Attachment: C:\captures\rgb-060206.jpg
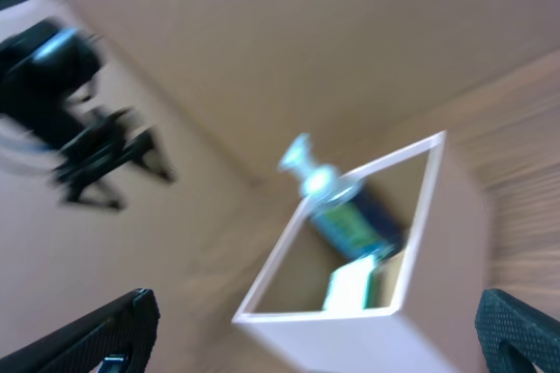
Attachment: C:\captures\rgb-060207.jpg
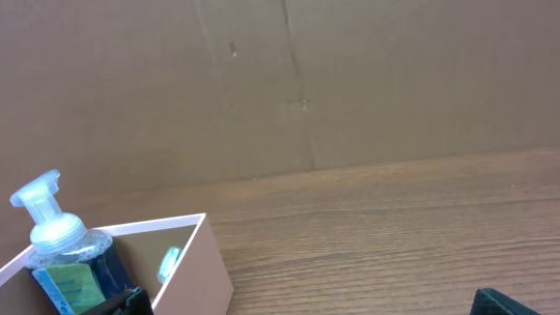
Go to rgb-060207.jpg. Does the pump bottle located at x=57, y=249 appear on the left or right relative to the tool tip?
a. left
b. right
a
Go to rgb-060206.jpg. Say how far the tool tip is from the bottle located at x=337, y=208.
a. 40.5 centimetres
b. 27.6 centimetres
b
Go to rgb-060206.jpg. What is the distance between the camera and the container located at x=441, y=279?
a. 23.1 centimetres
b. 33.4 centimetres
a
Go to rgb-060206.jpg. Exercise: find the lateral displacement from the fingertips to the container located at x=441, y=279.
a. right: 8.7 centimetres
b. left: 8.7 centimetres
a
